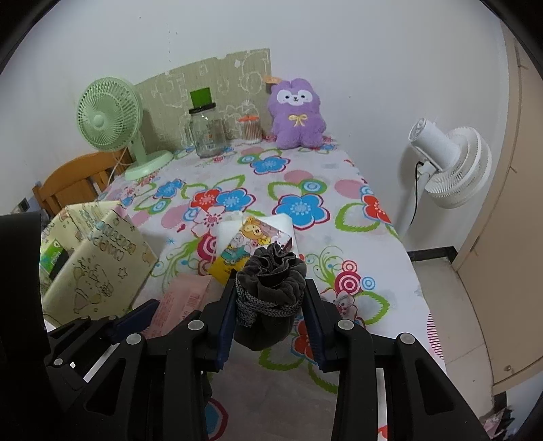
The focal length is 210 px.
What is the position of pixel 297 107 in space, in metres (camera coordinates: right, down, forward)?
(0.068, -0.303, 0.440)

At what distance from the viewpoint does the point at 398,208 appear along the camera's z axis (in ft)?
2.500

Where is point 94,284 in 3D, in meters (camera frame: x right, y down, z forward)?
(-0.172, 0.051, 0.146)

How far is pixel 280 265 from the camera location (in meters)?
0.108

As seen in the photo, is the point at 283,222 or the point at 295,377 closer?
the point at 295,377

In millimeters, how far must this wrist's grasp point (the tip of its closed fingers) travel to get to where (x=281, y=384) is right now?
84

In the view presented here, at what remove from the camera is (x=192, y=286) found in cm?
16.3

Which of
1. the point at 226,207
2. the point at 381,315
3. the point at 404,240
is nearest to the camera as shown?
the point at 381,315

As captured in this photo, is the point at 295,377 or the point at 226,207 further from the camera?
the point at 226,207

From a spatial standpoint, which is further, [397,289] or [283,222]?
[283,222]

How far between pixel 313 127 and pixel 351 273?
0.386m

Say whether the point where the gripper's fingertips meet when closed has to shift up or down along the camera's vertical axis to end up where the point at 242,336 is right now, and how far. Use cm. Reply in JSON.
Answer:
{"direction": "down", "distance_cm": 2.3}

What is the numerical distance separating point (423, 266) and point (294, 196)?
44.13 inches

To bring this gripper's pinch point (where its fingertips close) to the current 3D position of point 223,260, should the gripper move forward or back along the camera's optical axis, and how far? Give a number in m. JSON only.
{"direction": "forward", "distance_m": 0.061}

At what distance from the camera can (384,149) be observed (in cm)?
60.3

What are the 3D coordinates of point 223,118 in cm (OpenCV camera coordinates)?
(-14.2, -35.3, 56.7)

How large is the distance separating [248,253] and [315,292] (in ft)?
0.332

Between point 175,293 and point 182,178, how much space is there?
1.143 ft

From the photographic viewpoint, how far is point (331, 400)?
0.384 feet

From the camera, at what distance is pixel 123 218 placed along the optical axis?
188 mm

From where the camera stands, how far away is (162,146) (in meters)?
0.619

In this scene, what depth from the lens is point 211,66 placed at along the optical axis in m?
0.450

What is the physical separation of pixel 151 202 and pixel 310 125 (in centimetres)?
39.8

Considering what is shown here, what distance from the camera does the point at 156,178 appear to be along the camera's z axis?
1.526 feet

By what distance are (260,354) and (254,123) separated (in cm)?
52.7

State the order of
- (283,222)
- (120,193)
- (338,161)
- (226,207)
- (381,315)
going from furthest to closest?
(120,193)
(338,161)
(226,207)
(283,222)
(381,315)

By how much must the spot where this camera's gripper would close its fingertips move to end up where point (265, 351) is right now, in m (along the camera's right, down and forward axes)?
(-0.005, 0.064, 0.027)
